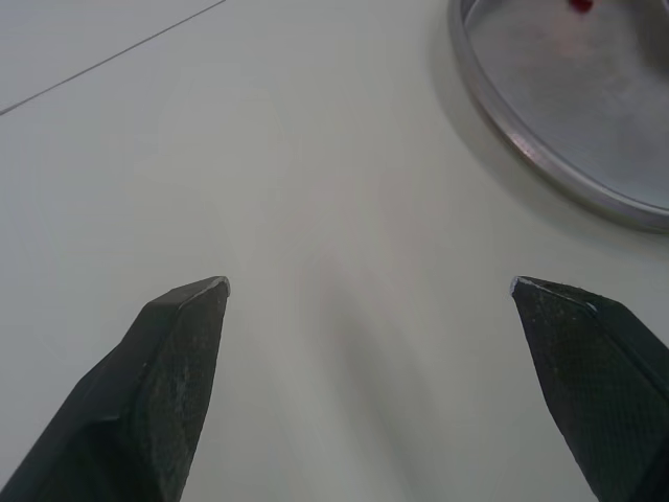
**For this image, determine the depth of the point at x=326, y=401. Give it in cm. Use a full sentence.**
From the lens, the point at x=326, y=401 is about 15.8 cm away.

**Tell me how far it is between the point at x=628, y=386 and the point at x=593, y=365. Give it in cm. Use a full sentence.**
Between the point at x=628, y=386 and the point at x=593, y=365, the distance is 0.8 cm.

**Quick sanity check: the point at x=227, y=283 more than 5.3 cm out from the camera? Return a boolean.**
true

**I'd like the distance from the camera to the point at x=593, y=365. Give it in cm. Use a full sentence.**
From the lens, the point at x=593, y=365 is about 7.0 cm away.

**Depth check: is the point at x=628, y=386 in front of the point at x=488, y=146 from the camera's point of view? Return a boolean.**
true

**Give me the range from the camera to the point at x=650, y=126. Give it in cm. Use a full sentence.**
The z-distance from the camera to the point at x=650, y=126 is 17.9 cm.

**How far apart are the point at x=409, y=82 and the point at x=488, y=146 in real space, point to point? Give it in cm. Use a full sentence.**
The 3D distance between the point at x=409, y=82 and the point at x=488, y=146 comes to 5.3 cm.

